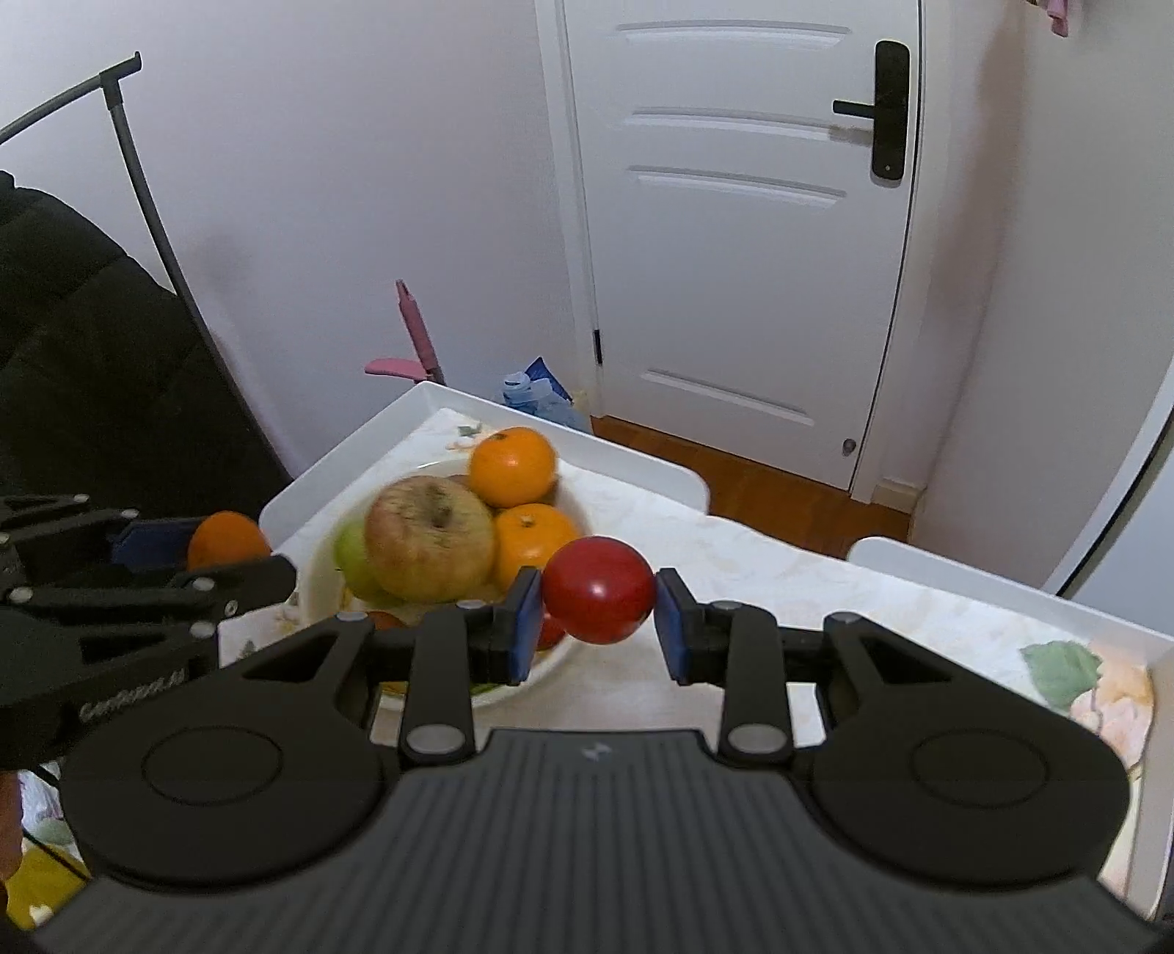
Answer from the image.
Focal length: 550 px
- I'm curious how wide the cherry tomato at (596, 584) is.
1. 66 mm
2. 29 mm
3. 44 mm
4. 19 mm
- 2
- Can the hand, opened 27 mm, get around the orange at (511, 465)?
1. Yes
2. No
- 2
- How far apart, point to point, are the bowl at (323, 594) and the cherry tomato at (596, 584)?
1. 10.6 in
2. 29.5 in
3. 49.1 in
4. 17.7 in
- 1
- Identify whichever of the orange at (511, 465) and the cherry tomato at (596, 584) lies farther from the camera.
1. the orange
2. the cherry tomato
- 1
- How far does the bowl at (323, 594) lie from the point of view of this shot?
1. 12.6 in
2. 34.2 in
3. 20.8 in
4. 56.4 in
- 1
